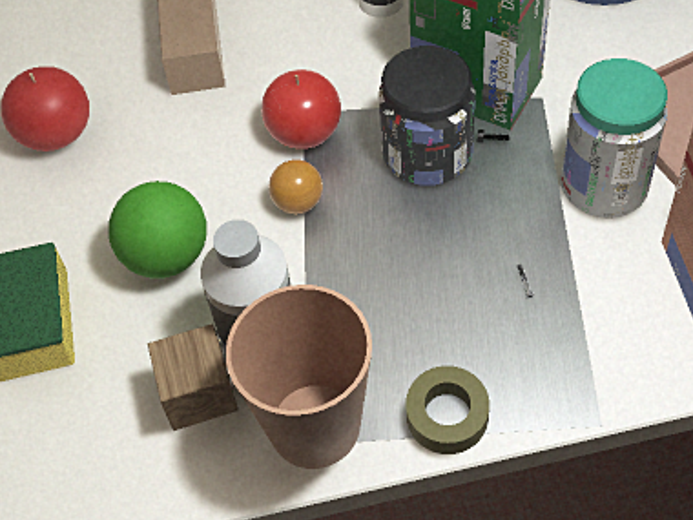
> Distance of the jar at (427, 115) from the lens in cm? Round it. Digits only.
83
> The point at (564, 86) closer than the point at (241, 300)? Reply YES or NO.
NO
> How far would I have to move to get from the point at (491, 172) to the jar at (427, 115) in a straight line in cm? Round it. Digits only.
10
